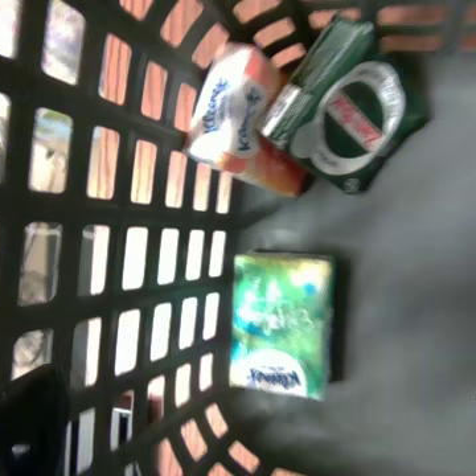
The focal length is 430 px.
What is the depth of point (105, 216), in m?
0.16
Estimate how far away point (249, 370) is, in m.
0.23
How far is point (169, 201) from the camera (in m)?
0.20
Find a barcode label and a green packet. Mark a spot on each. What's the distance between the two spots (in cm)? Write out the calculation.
Barcode label: pixel (290, 90), depth ≈ 19.1 cm
Green packet: pixel (349, 107), depth ≈ 19.7 cm
Difference across the image ≈ 2.8 cm
Depth difference = 19.7 - 19.1 = 0.6 cm
Straight-line distance = √(difference across the image² + depth difference²) = √(2.8² + 0.6²) = 2.9 cm
